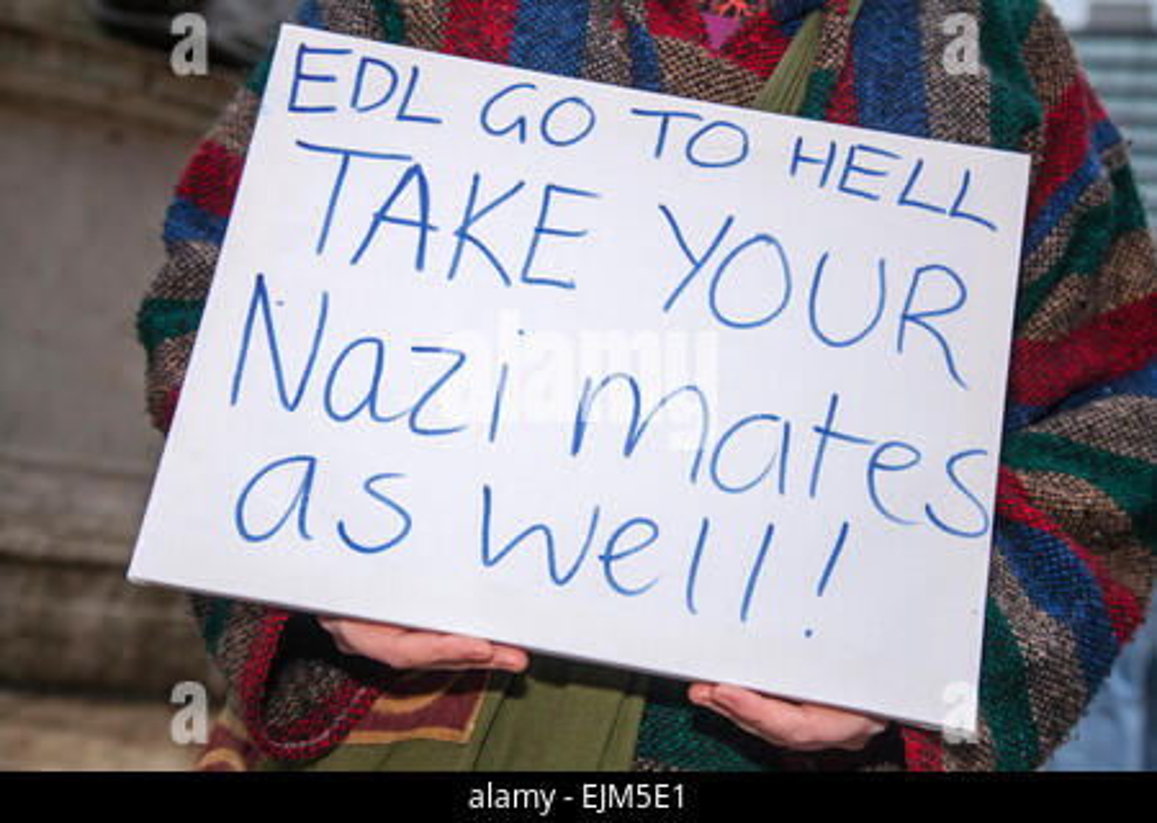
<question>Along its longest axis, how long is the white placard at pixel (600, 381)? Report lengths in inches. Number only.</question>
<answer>16.5</answer>
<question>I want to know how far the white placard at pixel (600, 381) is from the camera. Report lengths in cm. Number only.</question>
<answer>64.9</answer>
